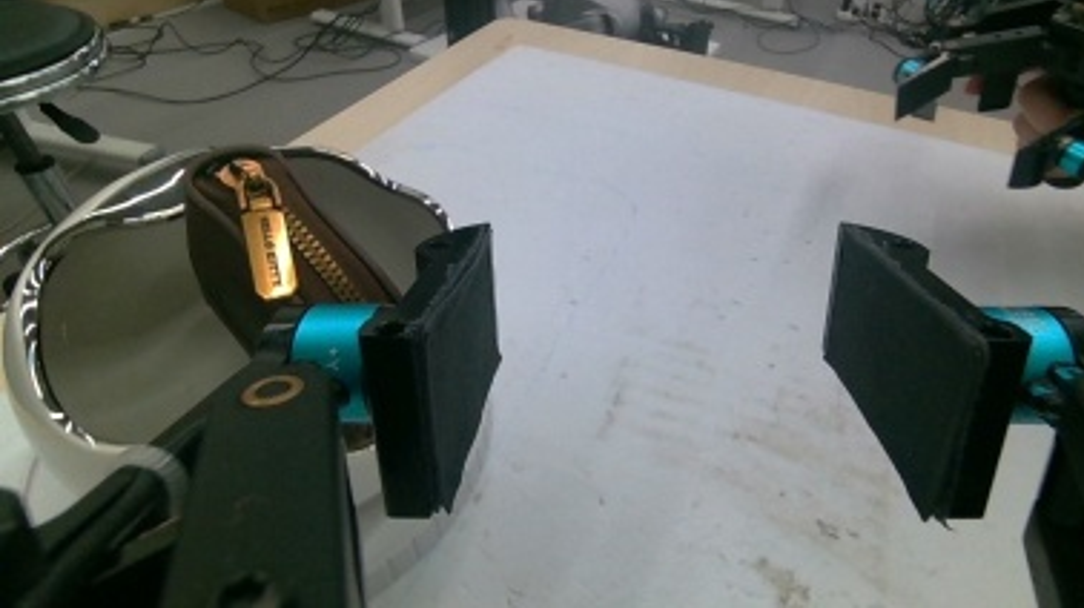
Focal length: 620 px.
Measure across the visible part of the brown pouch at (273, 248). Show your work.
Actual size ≈ 4.0 cm
Opposite edges: (210, 303), (319, 210)
Apparent size = √((319 − 210)² + (303 − 210)²) = 143 px
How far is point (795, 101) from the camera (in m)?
0.584
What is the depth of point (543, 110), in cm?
50.6
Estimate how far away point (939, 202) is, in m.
0.439
